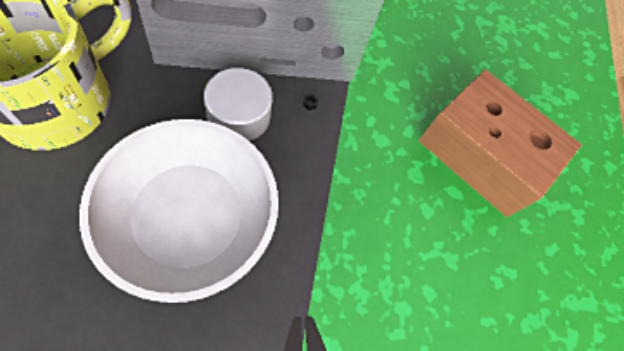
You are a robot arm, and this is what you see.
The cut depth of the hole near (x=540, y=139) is 0.7 cm.
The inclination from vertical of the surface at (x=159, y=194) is 90 deg.
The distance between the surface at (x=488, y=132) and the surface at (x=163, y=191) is 20.5 cm.
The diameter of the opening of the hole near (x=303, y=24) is 1.3 cm.
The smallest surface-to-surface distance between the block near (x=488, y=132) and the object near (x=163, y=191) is 11.4 cm.
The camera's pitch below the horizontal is 65 deg.
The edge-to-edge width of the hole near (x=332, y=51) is 1.6 cm.
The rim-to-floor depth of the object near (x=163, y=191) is 2.1 cm.
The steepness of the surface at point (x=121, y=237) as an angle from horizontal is 34 deg.
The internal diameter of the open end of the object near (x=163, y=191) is 9.7 cm.
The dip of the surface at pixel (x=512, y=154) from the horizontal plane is 0 deg.
